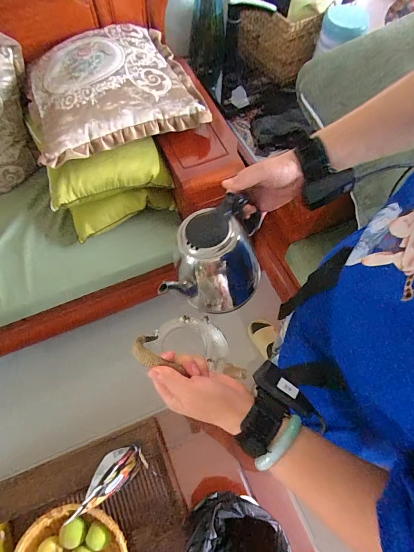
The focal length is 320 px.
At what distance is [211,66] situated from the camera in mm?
1128

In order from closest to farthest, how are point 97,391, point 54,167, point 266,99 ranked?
point 54,167
point 266,99
point 97,391

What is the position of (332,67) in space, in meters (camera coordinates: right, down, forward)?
(0.305, -0.506, 0.835)

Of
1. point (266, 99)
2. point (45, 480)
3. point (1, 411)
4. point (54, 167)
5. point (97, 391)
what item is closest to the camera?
point (45, 480)

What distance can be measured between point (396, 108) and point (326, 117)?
501 mm

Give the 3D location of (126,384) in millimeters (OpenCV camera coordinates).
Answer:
(-489, 659, 1835)

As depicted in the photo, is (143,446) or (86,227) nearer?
(143,446)

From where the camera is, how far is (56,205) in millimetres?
854

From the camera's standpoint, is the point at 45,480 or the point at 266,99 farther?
the point at 266,99

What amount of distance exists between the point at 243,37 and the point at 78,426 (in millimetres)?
1937

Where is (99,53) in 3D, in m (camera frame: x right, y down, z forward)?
(-0.296, -0.597, 0.899)

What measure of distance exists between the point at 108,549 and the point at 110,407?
128.1 cm

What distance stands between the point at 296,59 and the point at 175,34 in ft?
1.363

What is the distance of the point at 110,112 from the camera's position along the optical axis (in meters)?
0.838

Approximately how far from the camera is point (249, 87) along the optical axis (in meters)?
1.132

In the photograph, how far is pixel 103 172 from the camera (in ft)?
2.835

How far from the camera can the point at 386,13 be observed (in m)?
1.452

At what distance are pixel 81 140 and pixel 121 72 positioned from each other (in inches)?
8.68

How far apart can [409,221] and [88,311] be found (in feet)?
3.420

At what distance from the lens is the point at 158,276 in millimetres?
1163

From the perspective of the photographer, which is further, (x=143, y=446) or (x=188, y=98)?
(x=188, y=98)

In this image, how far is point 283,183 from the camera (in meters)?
0.456

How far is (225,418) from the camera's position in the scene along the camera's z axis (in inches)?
12.97
